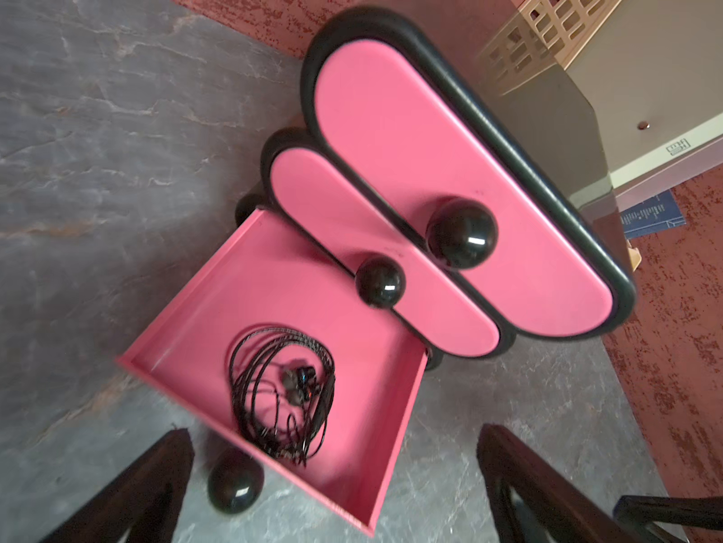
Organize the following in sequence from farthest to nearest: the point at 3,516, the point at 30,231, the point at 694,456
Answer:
the point at 694,456 → the point at 30,231 → the point at 3,516

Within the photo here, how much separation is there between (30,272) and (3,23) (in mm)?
181

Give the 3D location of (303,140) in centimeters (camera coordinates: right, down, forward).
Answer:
(-3.1, -6.4, 15.6)

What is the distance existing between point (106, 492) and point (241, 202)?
0.17m

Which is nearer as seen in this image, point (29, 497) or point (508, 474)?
point (508, 474)

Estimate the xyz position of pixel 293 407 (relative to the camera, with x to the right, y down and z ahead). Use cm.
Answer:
(-4.9, 8.9, 21.2)

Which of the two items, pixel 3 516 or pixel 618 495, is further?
pixel 618 495

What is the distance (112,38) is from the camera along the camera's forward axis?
23.8 centimetres

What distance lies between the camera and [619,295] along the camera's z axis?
152 mm

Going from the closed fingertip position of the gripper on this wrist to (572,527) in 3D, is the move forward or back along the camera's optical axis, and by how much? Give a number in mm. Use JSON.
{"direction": "back", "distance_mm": 31}

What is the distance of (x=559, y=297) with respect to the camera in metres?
0.16

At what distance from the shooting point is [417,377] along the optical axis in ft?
0.80

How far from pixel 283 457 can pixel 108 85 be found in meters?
0.29

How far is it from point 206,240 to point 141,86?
139 millimetres

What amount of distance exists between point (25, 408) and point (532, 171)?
10.28 inches

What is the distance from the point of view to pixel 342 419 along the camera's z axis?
22.9 cm

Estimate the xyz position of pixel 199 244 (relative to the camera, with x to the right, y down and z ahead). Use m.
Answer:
(-0.124, -0.019, 0.222)

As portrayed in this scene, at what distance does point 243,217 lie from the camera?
0.717 feet

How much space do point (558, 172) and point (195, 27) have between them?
0.35 m

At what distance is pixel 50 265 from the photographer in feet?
0.54

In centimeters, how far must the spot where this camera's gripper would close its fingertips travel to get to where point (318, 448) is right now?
11.5

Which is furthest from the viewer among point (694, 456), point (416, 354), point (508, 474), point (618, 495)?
point (694, 456)

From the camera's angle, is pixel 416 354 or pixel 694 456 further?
pixel 694 456

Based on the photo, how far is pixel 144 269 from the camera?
194 millimetres

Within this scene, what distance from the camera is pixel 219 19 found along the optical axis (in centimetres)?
33.0

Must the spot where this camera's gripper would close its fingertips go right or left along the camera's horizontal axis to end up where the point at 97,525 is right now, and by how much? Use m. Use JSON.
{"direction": "left", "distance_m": 0.044}

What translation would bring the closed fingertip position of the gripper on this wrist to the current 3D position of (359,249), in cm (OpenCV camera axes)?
(0.6, -6.3, 9.8)
